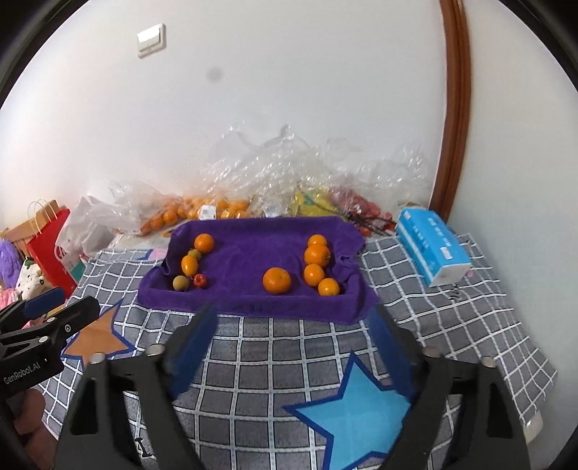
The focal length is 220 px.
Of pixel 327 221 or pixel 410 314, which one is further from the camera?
pixel 327 221

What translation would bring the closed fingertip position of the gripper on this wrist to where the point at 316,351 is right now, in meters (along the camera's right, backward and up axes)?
(0.029, -0.130, -0.097)

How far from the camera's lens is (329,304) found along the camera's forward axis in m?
0.290

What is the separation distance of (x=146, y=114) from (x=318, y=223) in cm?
53.3

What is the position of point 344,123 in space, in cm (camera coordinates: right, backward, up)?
(12.4, -47.3, 29.8)

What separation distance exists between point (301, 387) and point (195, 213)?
0.457 meters

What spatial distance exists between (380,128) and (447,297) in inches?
16.62

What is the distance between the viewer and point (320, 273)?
33.3 centimetres

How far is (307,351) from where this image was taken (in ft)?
0.854

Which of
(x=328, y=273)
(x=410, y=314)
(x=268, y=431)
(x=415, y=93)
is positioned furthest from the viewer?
(x=415, y=93)

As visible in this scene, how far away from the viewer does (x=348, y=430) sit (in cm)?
17.4

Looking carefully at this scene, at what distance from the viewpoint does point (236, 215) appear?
19.29 inches

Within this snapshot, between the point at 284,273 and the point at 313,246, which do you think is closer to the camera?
the point at 284,273

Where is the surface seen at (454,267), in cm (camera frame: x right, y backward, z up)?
(26.3, -29.3, -3.5)

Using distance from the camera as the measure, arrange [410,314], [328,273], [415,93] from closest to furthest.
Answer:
[410,314]
[328,273]
[415,93]

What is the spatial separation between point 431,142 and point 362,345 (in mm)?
563

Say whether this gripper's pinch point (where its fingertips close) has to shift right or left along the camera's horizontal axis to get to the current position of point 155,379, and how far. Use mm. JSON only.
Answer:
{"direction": "left", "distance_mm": 48}

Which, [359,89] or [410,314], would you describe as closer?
[410,314]

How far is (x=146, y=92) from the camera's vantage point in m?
0.378

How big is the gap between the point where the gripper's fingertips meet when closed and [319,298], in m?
0.168

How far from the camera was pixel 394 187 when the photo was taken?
1.598 ft

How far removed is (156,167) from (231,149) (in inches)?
10.15

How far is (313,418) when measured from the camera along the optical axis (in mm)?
188

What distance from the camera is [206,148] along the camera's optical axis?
19.61 inches

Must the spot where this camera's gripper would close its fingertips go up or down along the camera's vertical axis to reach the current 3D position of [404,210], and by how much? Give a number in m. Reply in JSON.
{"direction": "up", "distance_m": 0.106}

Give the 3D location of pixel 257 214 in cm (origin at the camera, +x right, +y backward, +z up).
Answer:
(-7.9, -47.9, 7.0)

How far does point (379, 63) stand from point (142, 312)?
719 millimetres
